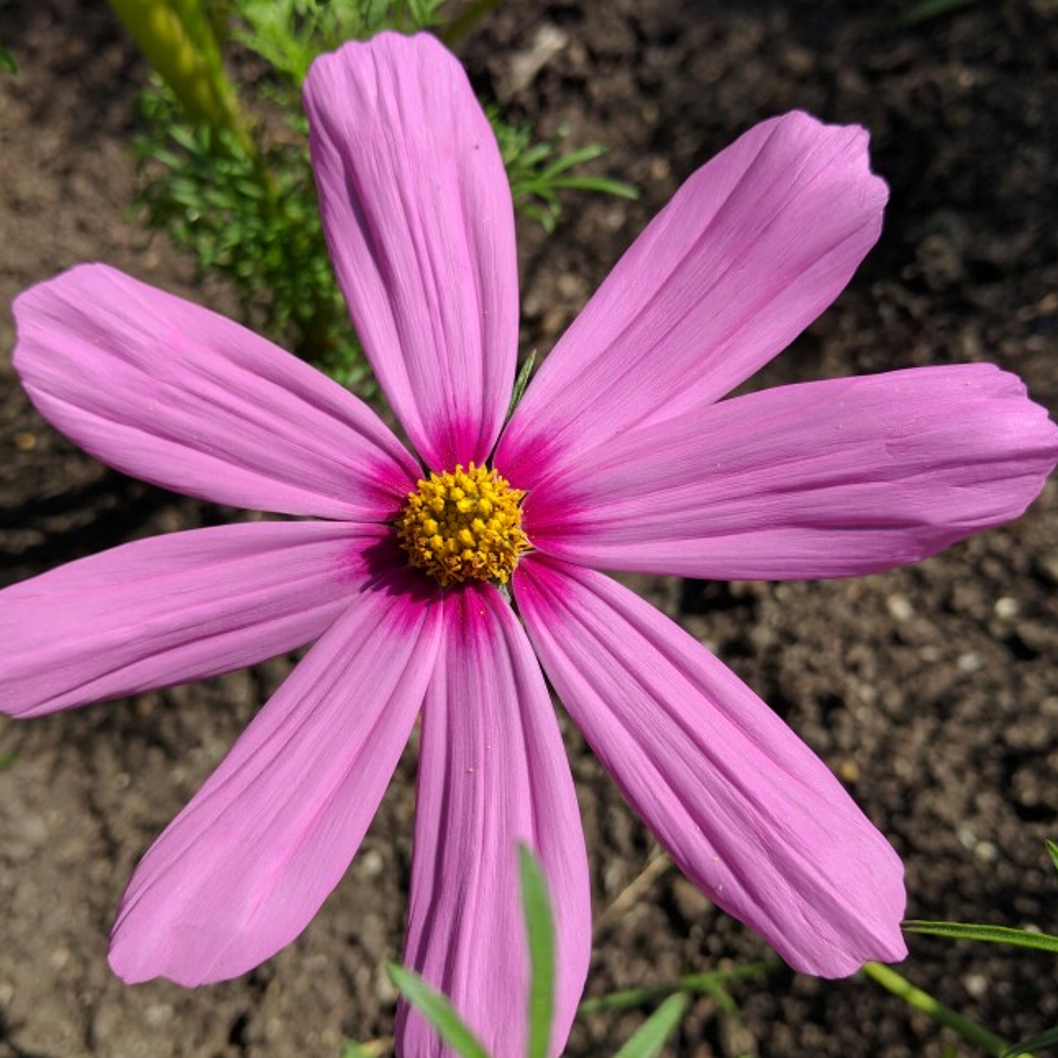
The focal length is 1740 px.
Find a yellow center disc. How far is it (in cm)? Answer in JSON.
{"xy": [463, 525], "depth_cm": 13.1}
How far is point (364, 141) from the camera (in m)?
0.13
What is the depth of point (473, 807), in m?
0.12
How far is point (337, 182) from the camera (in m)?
0.13
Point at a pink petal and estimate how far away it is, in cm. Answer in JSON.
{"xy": [479, 860], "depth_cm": 12.3}
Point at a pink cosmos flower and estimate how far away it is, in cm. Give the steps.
Pixel: (497, 551)
Opposite edges: (5, 707), (998, 371)
Size in pixels = sqrt((998 - 5)**2 + (707 - 371)**2) = 1048 px
True size ~ 7.6 cm
Depth = focal length * true size / size in pixels = 1740 * 7.6 / 1048 = 12.6 cm
